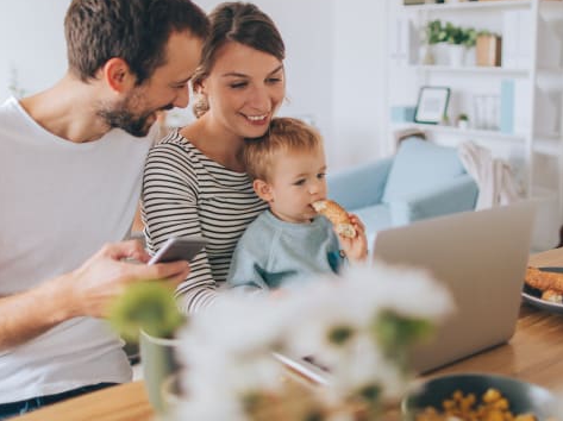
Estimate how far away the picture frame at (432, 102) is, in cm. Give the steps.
Endpoints: (432, 85), (432, 124)
Real size: about 27.2 cm
Size in pixels = 124 - 85 = 39 px
Focal length: about 740 px
Depth = focal length * real size / size in pixels = 740 * 27.2 / 39 = 516.1 cm
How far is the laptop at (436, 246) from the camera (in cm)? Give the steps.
Endpoints: (278, 355), (520, 306)
Real size: about 32.8 cm
Size in pixels = sqrt((520 - 278)^2 + (355 - 306)^2) = 247 px
Depth = focal length * real size / size in pixels = 740 * 32.8 / 247 = 98.3 cm
